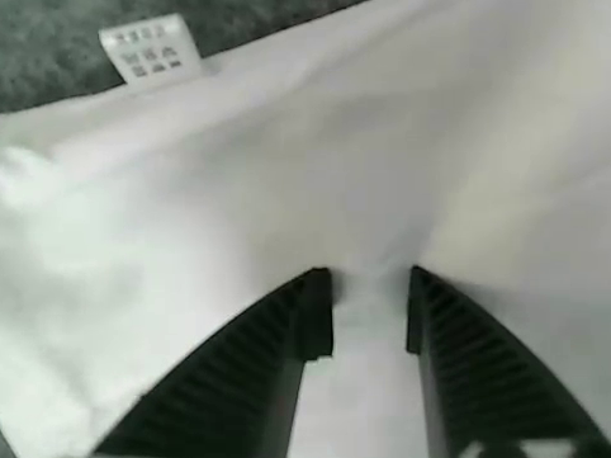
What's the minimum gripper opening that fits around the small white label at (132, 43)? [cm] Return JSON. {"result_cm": 1.6}
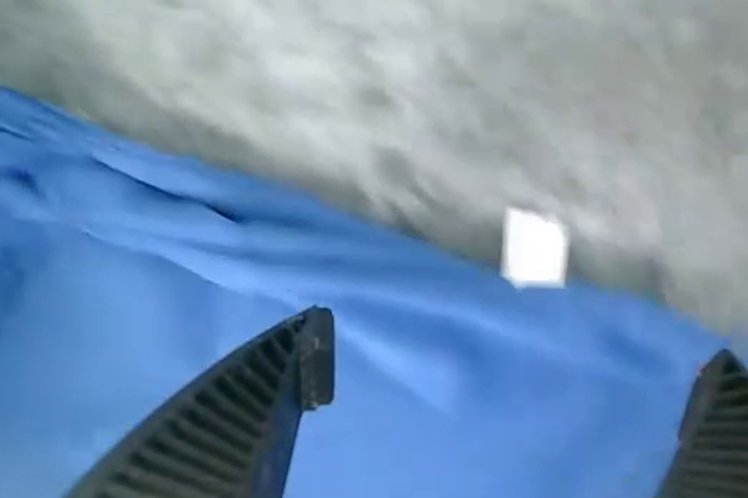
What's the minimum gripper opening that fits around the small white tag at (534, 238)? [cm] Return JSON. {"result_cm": 1.7}
